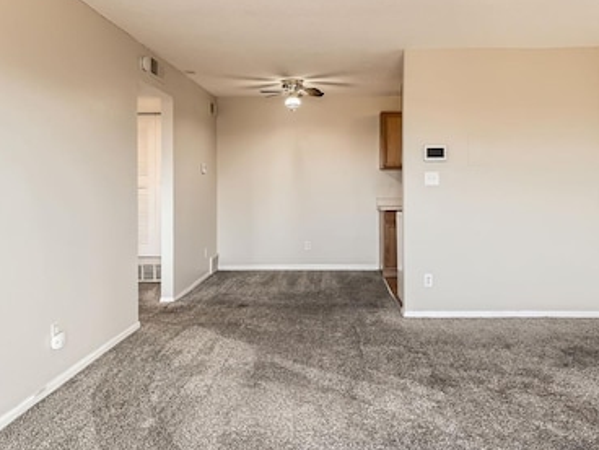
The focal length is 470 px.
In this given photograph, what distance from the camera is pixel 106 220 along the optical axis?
353cm

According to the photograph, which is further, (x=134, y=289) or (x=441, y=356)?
(x=134, y=289)

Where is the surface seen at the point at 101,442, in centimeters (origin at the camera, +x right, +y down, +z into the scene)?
(-88, 98, 232)

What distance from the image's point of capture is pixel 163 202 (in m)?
5.02

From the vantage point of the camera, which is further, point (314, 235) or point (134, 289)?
point (314, 235)

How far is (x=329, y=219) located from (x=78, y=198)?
405 centimetres

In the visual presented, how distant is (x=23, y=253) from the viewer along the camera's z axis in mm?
2667

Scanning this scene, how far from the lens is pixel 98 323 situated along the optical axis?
136 inches

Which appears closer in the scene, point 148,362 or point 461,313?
point 148,362

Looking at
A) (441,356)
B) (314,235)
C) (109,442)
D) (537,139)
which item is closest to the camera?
(109,442)

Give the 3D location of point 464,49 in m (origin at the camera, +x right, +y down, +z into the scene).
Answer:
(1.49, -1.57, 3.99)

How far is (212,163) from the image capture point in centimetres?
656

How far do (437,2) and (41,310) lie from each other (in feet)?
9.95

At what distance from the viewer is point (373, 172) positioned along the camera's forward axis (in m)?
6.64

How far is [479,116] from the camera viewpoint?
404 cm

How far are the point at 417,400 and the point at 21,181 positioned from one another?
240cm

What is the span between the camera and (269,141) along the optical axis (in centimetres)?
672

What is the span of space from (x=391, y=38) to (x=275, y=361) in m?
2.66

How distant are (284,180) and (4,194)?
4.47 metres

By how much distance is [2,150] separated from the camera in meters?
2.48

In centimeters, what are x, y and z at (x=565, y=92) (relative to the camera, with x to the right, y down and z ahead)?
(239, -119, 391)

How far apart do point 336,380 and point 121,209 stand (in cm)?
208

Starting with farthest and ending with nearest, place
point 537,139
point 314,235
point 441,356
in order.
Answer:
point 314,235
point 537,139
point 441,356
